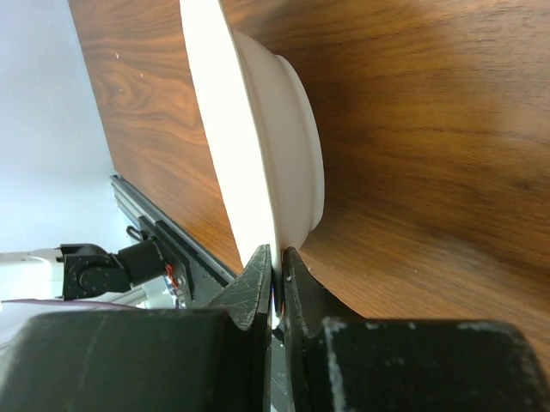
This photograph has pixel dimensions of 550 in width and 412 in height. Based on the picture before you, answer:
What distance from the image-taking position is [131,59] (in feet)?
1.332

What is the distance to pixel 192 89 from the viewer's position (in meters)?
0.304

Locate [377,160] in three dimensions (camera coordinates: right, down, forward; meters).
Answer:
(0.048, -0.026, 0.170)

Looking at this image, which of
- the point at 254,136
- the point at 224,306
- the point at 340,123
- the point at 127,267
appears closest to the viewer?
the point at 224,306

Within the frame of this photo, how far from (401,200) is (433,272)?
39 mm

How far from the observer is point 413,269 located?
0.174 meters

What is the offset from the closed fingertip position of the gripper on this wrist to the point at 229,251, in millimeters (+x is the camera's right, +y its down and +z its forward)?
(-54, 24, 207)

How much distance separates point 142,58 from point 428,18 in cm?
34.3

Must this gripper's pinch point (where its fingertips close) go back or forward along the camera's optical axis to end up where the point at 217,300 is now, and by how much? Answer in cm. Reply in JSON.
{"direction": "back", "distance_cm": 6.2}

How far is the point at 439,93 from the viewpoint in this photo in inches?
5.32

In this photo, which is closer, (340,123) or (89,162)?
(340,123)

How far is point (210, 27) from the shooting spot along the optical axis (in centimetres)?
12.4

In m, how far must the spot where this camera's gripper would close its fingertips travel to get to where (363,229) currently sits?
0.065

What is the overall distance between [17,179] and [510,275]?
2.552 feet

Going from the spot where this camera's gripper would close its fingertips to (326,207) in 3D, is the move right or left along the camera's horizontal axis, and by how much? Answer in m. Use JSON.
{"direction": "right", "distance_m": 0.030}

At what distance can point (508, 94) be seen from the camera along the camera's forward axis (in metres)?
0.117

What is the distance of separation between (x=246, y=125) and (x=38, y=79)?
0.667 m

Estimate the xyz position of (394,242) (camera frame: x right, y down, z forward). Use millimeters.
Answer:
(59, 16, 178)

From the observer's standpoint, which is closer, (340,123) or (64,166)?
(340,123)

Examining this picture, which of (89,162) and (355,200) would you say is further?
(89,162)

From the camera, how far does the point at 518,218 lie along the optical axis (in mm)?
127

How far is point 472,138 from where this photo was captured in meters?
0.131

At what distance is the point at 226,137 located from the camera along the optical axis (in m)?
0.221

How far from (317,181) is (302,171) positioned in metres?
0.016

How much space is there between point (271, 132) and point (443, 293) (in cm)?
11.4

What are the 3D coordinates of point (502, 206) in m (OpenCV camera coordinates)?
(0.086, -0.002, 0.130)

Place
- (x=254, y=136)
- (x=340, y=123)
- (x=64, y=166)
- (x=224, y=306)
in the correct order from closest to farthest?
(x=224, y=306), (x=254, y=136), (x=340, y=123), (x=64, y=166)
